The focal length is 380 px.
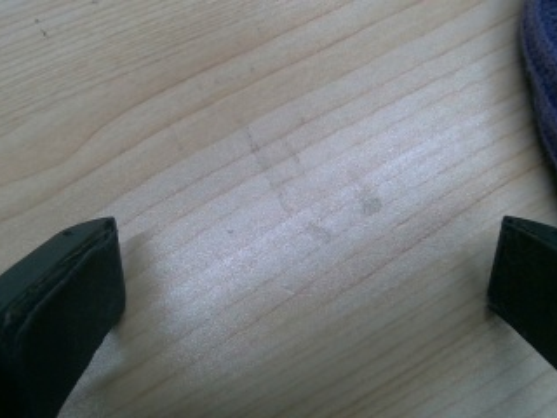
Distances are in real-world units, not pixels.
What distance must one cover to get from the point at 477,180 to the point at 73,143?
4.56 inches

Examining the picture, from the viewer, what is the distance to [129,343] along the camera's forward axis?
0.308ft

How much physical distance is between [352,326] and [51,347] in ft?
0.22

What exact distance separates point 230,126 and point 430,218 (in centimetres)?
6.2

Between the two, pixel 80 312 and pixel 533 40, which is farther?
pixel 533 40

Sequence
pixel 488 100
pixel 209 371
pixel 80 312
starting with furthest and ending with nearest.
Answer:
pixel 488 100
pixel 209 371
pixel 80 312

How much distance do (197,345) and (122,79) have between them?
0.08m

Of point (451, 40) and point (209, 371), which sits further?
point (451, 40)

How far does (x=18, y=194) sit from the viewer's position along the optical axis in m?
0.10

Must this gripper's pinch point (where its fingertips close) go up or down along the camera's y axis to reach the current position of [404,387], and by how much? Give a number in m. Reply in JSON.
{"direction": "down", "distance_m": 0.035}

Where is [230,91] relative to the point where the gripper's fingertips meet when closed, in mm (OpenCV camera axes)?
(-20, -43, 0)

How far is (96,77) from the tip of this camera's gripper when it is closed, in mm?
79

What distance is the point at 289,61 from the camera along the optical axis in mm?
116

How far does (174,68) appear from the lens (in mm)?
116

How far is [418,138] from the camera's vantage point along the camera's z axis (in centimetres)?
10.9

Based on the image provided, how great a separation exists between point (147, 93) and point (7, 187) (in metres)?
0.05

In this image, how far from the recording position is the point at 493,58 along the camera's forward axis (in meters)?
0.12

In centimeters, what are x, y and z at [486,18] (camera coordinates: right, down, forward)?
(6.5, -6.0, 12.0)

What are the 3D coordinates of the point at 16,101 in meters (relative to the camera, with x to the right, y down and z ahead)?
(-0.081, -0.033, 0.113)

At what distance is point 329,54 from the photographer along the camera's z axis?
117 millimetres

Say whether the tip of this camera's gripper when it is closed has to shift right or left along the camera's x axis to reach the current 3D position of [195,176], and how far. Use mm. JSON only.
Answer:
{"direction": "left", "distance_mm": 29}

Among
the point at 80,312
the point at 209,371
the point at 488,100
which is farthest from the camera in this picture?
the point at 488,100

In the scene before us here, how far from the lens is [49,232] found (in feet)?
0.33

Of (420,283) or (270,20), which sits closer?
(420,283)

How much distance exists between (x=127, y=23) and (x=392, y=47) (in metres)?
0.09

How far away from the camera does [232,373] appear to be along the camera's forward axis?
0.302 feet

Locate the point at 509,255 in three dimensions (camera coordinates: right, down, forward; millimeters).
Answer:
(48, 10, 80)
